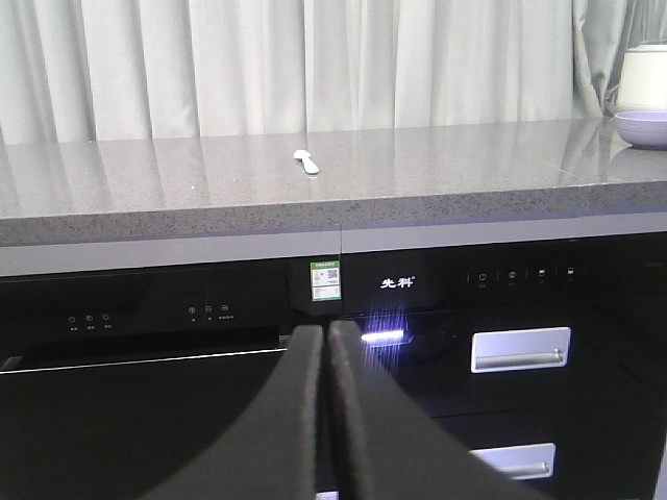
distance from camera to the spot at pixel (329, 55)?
50.7 inches

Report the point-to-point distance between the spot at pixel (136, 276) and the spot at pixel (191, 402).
9.0 inches

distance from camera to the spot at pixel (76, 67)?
50.3 inches

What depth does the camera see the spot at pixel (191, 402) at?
33.0 inches

